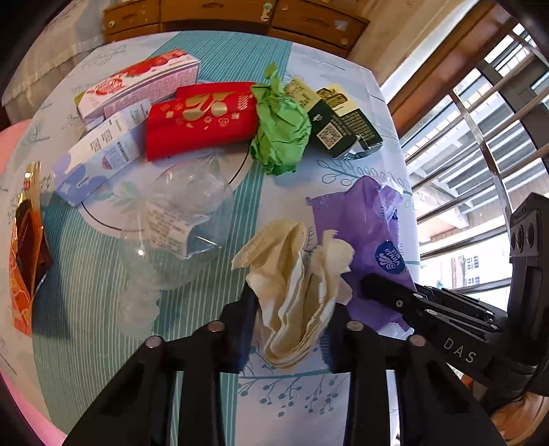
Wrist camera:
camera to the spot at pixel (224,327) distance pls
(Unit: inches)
The camera is 3 in from the spot at pixel (224,327).

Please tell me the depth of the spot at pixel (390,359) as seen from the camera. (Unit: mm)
61 mm, roughly.

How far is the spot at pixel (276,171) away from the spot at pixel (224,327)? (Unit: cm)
Around 11 cm.

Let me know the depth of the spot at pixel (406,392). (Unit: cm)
Roughly 5 cm.

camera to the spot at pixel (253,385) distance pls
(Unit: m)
About 0.12 m.

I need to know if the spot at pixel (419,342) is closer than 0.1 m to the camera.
Yes.

